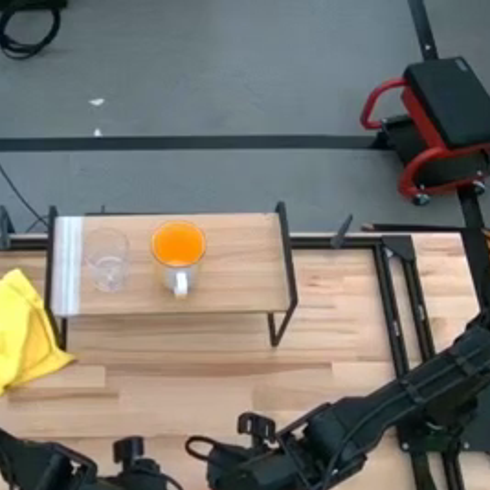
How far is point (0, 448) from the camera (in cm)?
71.4
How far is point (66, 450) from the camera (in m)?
0.77
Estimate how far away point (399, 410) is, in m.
0.64
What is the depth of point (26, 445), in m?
0.73
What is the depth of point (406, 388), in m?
0.64
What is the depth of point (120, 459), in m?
0.89
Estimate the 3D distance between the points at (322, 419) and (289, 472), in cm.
7.0
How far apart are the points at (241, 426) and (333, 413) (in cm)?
18.5
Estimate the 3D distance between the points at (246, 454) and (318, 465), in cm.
10.1
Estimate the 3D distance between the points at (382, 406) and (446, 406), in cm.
31.3
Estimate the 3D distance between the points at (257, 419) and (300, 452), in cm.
15.5
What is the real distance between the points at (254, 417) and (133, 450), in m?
0.19
